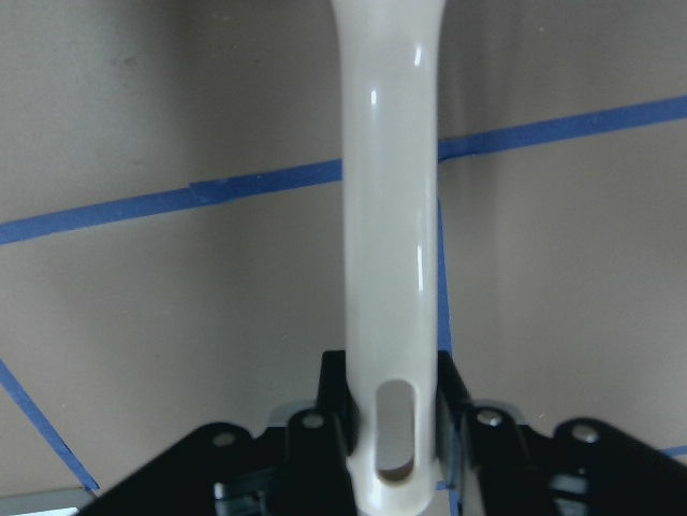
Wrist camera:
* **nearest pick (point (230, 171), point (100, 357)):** Point (230, 171).
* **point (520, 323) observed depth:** 10.7 inches.
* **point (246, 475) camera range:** 3.9 inches.
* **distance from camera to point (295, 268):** 9.7 inches.
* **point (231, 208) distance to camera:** 8.9 inches.
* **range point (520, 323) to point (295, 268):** 4.9 inches.
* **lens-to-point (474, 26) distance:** 7.4 inches.
